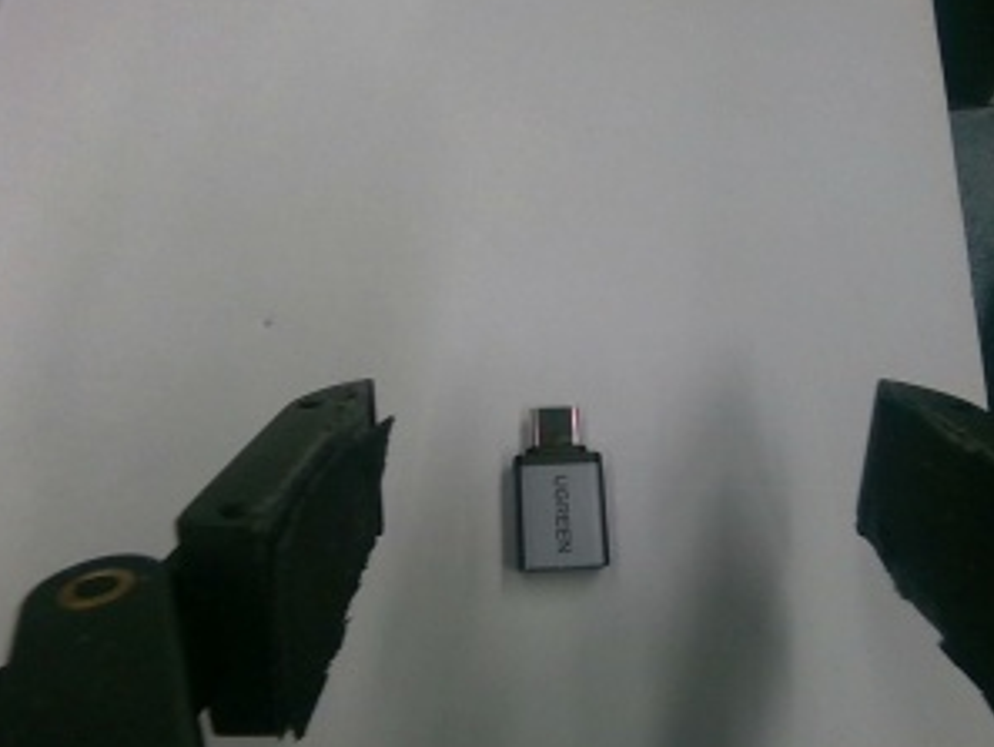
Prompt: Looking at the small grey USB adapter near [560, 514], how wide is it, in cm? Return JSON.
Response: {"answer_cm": 1.4}

